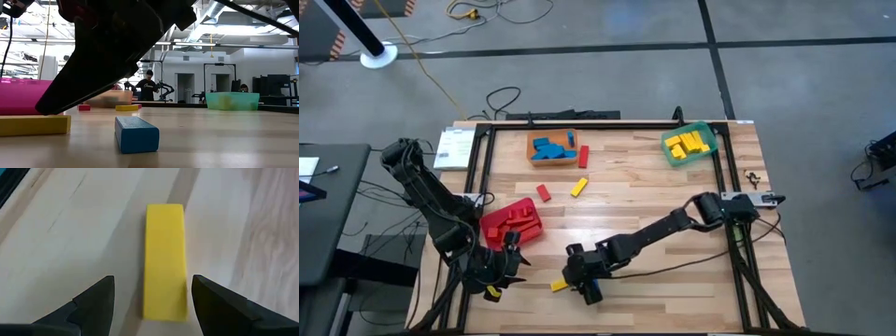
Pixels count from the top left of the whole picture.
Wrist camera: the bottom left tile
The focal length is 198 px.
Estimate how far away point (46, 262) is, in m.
0.139
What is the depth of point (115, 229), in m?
0.145
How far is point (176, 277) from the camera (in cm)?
11.3
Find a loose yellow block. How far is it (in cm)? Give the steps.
Location: (165, 261)
Opposite edges: (165, 204), (165, 320)
Apparent span = 320 - 204 = 116 px
True span ≈ 7.3 cm
Distance = focal length × true span / apparent span = 198 × 7.3 / 116 = 12.5 cm
